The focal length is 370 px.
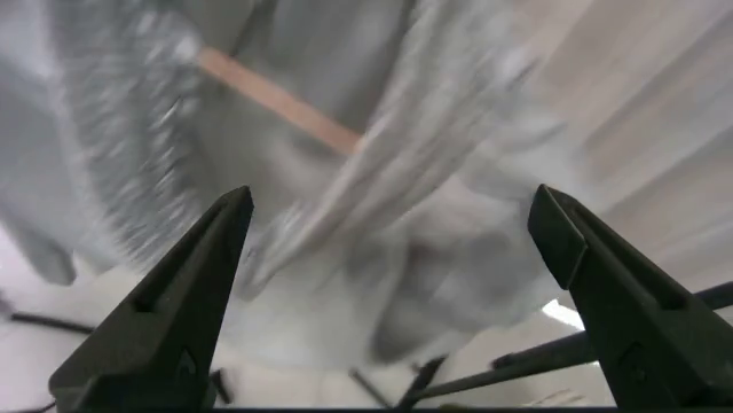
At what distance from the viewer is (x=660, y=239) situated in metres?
0.977

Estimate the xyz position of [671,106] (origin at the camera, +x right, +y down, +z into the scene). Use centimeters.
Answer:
(68.2, -21.0, 79.5)

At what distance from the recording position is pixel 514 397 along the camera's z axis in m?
1.135

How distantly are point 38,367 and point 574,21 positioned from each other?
1462 mm

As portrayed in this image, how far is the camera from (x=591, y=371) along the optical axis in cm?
124.5

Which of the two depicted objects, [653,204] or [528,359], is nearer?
[528,359]

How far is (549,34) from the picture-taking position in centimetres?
88.4

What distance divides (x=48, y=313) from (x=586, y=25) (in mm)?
1457

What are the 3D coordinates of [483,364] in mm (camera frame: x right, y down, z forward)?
(389, 507, 1153)

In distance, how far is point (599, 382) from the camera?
122.3 centimetres

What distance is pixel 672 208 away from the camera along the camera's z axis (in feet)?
3.005

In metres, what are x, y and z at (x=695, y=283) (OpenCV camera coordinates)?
(0.898, 0.218, 0.967)

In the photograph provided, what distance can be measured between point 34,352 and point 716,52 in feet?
5.210

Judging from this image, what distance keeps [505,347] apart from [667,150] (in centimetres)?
73.0

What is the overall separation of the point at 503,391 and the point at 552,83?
0.913 m

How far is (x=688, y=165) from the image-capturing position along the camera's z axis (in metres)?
0.841

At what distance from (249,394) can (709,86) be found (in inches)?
49.66

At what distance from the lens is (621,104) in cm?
85.4

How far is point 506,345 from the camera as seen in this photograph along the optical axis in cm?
120.6
